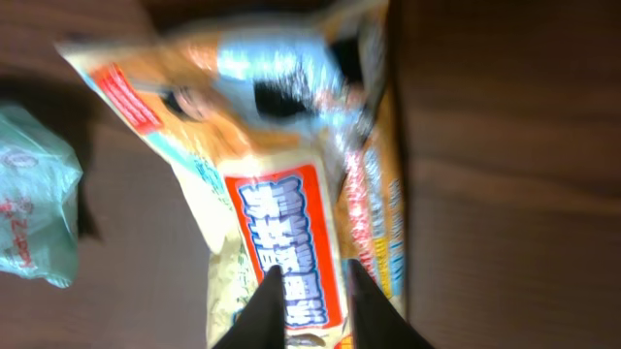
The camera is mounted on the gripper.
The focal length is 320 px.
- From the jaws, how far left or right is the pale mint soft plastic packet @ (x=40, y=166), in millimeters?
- left: 147 mm
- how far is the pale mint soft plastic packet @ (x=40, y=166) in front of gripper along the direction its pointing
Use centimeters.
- approx. 8.4 cm
